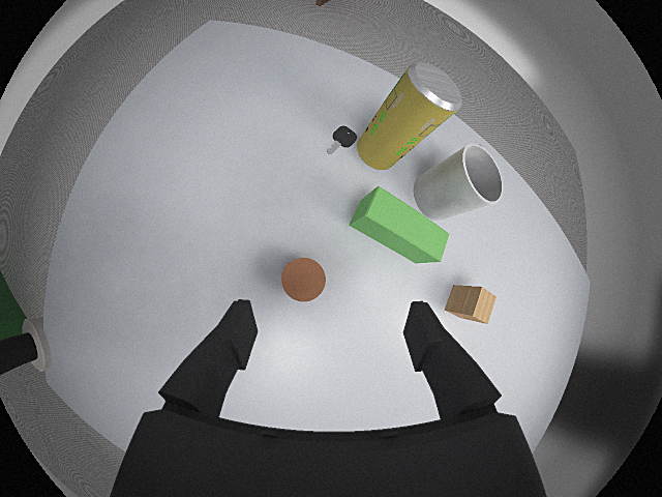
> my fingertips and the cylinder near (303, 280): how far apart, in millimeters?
About 92 mm from the cylinder near (303, 280).
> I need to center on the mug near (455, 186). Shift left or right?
It's right for the mug near (455, 186).
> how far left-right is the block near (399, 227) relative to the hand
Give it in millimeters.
Approximately 63 mm right.
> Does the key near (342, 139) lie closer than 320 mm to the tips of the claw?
yes
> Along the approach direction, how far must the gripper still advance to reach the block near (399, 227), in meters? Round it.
The block near (399, 227) is 0.10 m ahead.
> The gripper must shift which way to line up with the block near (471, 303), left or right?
Pretty sure it's right.
